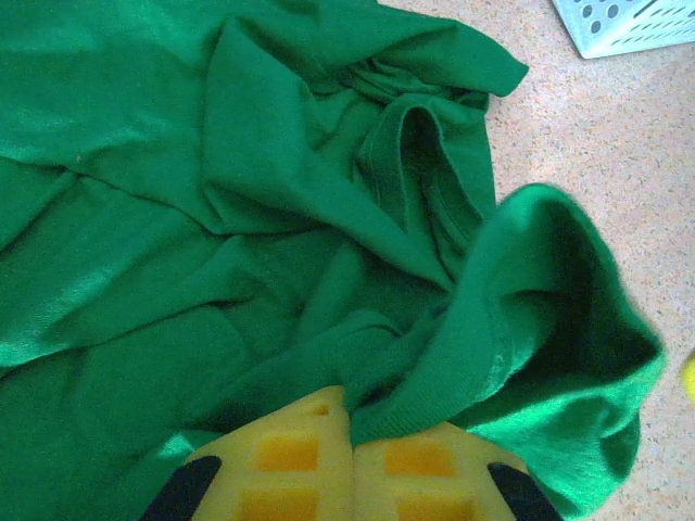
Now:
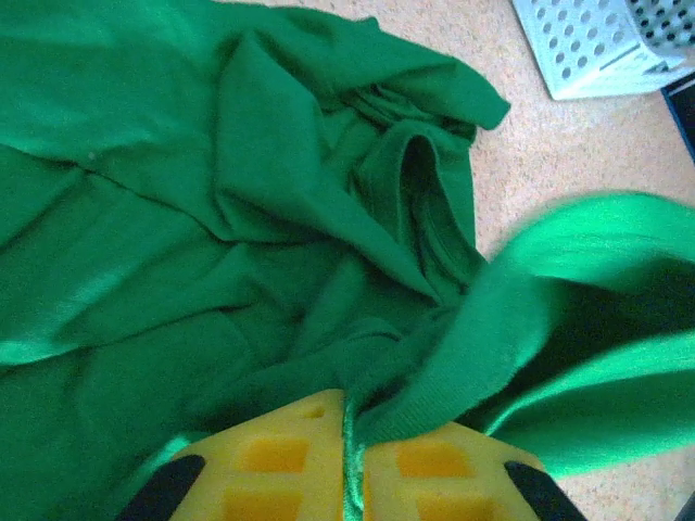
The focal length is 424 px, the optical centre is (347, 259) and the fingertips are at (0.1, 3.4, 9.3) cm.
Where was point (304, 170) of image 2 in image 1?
[290, 157]
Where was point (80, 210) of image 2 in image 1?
[73, 212]
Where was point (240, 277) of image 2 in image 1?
[234, 270]
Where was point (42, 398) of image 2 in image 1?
[39, 399]
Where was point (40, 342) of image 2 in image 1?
[31, 343]
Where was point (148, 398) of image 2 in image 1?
[144, 397]
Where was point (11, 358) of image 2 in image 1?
[4, 360]
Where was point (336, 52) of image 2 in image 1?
[323, 30]
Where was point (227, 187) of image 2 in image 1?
[214, 180]
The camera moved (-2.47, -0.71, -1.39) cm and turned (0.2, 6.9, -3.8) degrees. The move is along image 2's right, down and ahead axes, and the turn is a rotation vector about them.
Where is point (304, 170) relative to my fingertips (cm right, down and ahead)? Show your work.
In image 1: (290, 157)
Lens distortion: small
Corrected for the turn = (290, 157) rotated by (-0.2, -6.9, 3.8) degrees = (244, 151)
Parallax in x = 244 − 304 = -60 px
Pixels from centre = 244 − 347 = -103 px
Depth = (focal length × move right − pixels from centre × move ahead) / parallax = (424 × (-2.47) − (-103) × (-1.39)) / (-60) = (-1047.28 − 143.17) / (-60) = -1190.45 / (-60) = 19.8 cm
Right of the camera = (x − centre x) × depth / focal length = (304 − 347) × 19.8 / 424 = -2.0 cm
Down from the camera = (y − centre y) × depth / focal length = (170 − 259) × 19.8 / 424 = -4.2 cm
From the fingertips = (right, down, depth) − fingertips = (-2.0, -4.2, 19.8) − (0.1, 3.4, 9.3) = (-2.1, -7.6, 10.5) cm
If I closed now, would that point be between the fingertips? no
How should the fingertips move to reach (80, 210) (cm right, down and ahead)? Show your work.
In image 1: (73, 212)
Lens distortion: small
Corrected for the turn = (73, 212) rotated by (-0.2, -6.9, 3.8) degrees = (-2, 188)
Parallax in x = -2 − 80 = -82 px
Pixels from centre = -2 − 347 = -349 px
Depth = (focal length × move right − pixels from centre × move ahead) / parallax = (424 × (-2.47) − (-349) × (-1.39)) / (-82) = (-1047.28 − 485.11) / (-82) = -1532.39 / (-82) = 18.7 cm
Right of the camera ≈ -11.9 cm
Down from the camera ≈ -2.2 cm
From the fingertips = (right, down, depth) − fingertips = (-11.9, -2.2, 18.7) − (0.1, 3.4, 9.3) = (-12.0, -5.6, 9.4) cm
If I closed now, would that point be between the fingertips? no
